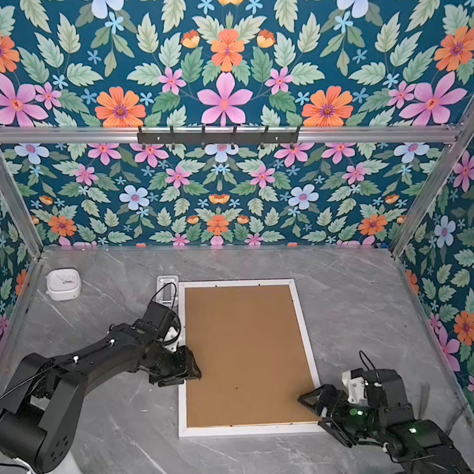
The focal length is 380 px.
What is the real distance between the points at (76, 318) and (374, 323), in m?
0.833
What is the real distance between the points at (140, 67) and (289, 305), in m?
0.699
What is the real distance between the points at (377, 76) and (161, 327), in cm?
73.8
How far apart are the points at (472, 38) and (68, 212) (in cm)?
107.8
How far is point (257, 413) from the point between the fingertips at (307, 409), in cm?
11.2
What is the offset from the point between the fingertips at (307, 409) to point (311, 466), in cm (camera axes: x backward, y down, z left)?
1.8, 11.5, -0.2
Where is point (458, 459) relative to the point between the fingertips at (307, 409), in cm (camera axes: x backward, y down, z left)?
28.3, -2.2, -13.7
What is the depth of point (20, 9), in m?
0.749
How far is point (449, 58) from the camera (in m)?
0.823
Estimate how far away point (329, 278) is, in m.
1.143
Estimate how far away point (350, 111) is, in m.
0.913
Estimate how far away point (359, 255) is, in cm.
121.4
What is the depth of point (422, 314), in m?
1.117
